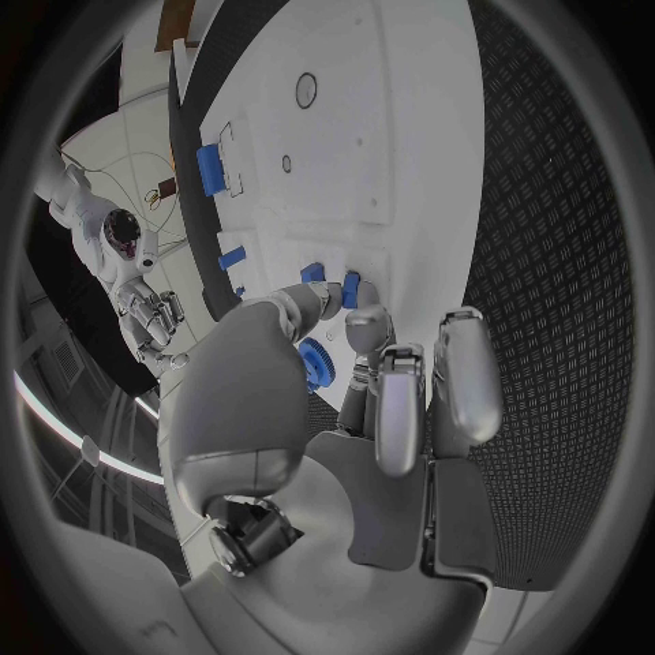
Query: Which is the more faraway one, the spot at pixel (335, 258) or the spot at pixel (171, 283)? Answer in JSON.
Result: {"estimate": "spot at pixel (171, 283)"}
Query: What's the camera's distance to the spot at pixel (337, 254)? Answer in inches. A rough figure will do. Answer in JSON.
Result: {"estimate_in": 5}
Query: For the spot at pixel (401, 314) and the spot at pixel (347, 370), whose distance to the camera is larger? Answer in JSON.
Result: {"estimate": "spot at pixel (347, 370)"}
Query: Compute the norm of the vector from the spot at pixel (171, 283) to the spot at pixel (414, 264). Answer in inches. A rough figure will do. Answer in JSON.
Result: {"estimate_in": 75}
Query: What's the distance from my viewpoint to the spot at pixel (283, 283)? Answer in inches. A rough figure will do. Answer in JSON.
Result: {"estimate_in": 8}
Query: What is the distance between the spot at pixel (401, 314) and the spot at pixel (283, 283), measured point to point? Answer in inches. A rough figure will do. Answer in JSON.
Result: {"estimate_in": 6}
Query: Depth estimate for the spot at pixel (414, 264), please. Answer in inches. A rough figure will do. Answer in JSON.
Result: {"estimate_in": 4}
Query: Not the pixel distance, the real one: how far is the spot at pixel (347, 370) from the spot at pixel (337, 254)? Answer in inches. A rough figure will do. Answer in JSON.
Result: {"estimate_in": 5}
